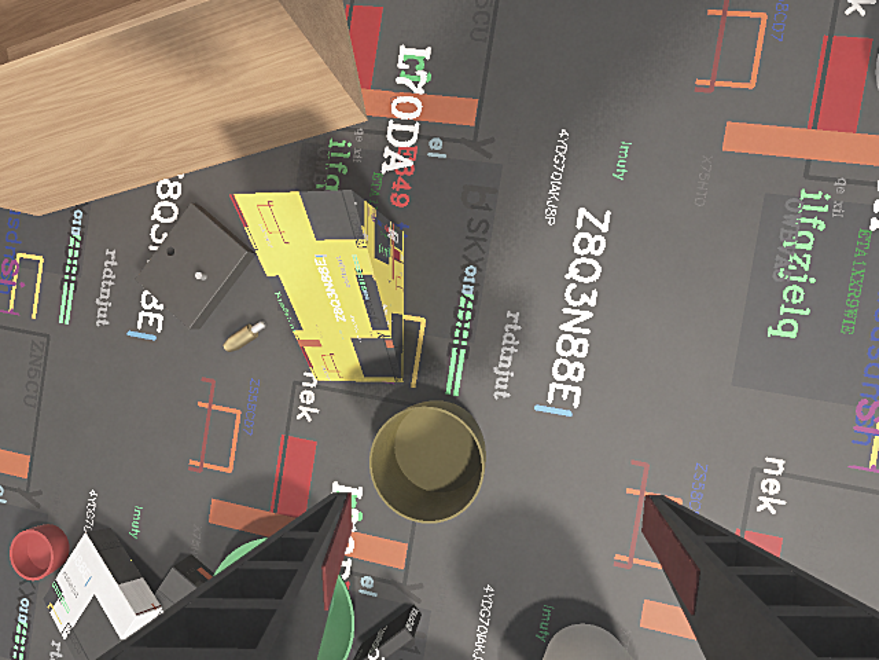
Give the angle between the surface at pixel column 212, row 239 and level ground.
About 0 deg.
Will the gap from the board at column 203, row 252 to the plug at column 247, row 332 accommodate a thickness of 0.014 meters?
Yes.
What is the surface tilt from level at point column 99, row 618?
About 18 deg.
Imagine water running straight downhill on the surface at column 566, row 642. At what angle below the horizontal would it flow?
About 77 deg.
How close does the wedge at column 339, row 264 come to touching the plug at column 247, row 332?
About 0.038 meters.
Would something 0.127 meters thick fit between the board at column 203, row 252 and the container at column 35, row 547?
Yes.
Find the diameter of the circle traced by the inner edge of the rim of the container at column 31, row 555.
About 0.036 meters.
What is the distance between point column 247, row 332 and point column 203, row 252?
About 0.069 meters.
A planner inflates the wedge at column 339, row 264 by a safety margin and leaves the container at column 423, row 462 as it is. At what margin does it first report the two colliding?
About 0.021 meters.
